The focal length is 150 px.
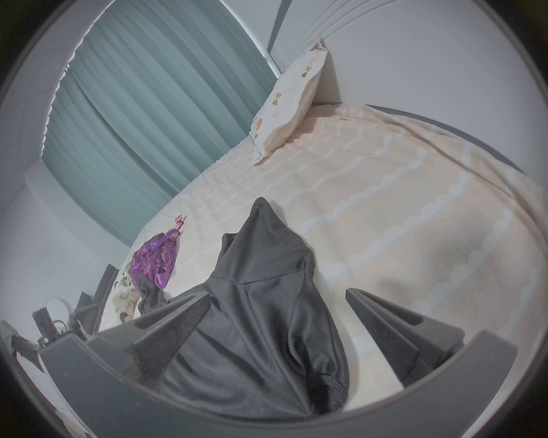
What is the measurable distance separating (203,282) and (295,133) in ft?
1.694

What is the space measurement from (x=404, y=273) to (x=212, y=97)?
5.198 ft

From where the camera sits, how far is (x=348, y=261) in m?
0.147

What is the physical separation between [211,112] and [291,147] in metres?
1.184

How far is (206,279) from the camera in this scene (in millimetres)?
252

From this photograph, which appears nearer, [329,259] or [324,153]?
[329,259]

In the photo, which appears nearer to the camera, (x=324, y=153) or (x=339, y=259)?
(x=339, y=259)

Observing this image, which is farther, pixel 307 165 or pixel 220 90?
pixel 220 90

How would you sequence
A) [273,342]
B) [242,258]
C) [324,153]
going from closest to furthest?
[273,342] → [242,258] → [324,153]

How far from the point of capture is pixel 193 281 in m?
0.270

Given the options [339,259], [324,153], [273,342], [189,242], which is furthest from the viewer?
[189,242]

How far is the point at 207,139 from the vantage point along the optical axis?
4.097 ft

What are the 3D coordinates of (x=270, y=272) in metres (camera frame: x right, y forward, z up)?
(-0.005, 0.180, -0.067)

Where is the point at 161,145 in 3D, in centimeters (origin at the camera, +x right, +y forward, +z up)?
(-113.5, 117.5, 73.8)

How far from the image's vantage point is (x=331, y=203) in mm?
211

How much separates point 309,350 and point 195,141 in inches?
64.29

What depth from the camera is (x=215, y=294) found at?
8.02 inches

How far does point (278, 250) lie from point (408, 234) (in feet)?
0.509

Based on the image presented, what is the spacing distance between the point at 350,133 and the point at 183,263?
1.704ft

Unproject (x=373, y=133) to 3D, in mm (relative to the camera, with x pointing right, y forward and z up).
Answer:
(209, 250, 179)

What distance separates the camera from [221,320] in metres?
0.174

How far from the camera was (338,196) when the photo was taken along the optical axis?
21.2 centimetres

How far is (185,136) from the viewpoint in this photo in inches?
46.61
